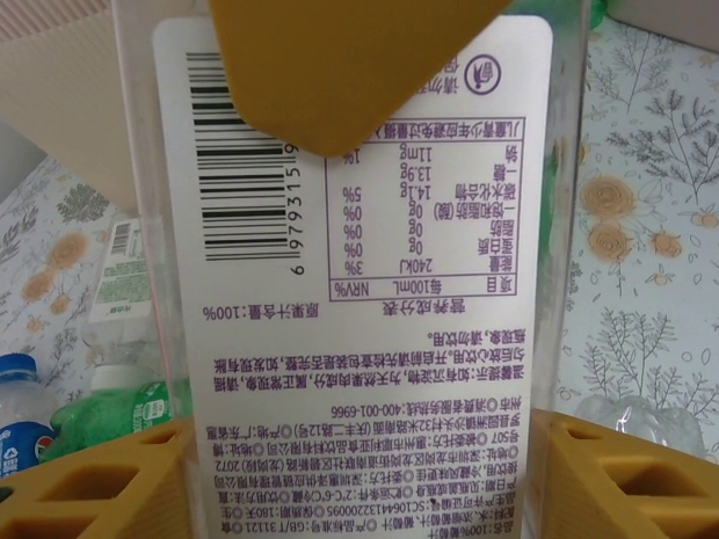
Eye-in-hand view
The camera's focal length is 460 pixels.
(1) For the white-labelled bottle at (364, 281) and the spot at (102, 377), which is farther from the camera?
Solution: That's the spot at (102, 377).
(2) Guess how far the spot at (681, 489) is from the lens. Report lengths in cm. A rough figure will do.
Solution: Somewhere near 6cm.
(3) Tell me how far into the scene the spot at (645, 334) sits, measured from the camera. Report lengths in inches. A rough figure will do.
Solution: Estimated at 12in.
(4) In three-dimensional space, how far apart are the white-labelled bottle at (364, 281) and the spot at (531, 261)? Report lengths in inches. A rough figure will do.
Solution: Best guess: 1in.
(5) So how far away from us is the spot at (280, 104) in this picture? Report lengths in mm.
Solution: 54mm from the camera.
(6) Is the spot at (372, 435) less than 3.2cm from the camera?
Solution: Nope.
